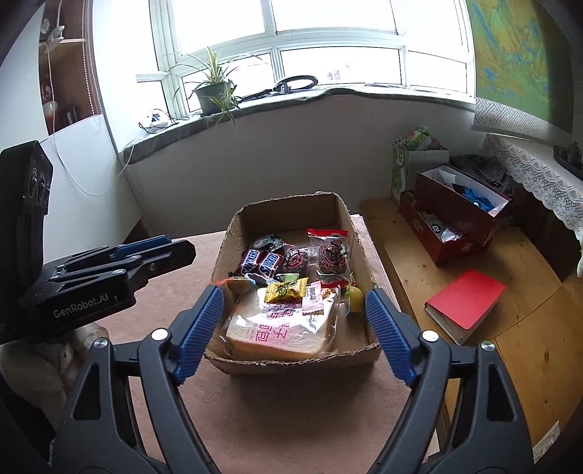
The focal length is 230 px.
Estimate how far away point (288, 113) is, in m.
0.681
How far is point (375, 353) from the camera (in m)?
0.164
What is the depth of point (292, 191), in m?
0.858
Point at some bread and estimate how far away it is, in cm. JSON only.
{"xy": [262, 331], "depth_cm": 19.5}
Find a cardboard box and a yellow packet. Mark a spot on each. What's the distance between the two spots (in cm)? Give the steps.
Cardboard box: at (452, 208), depth ≈ 54.6 cm
Yellow packet: at (292, 290), depth ≈ 23.2 cm
Difference across the image ≈ 49.4 cm
Depth difference = 54.6 - 23.2 = 31.4 cm
Distance = sqrt(difference across the image^2 + depth difference^2) = sqrt(49.4^2 + 31.4^2) = 58.5 cm
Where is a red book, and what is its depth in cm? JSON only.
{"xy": [462, 305], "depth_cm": 40.7}
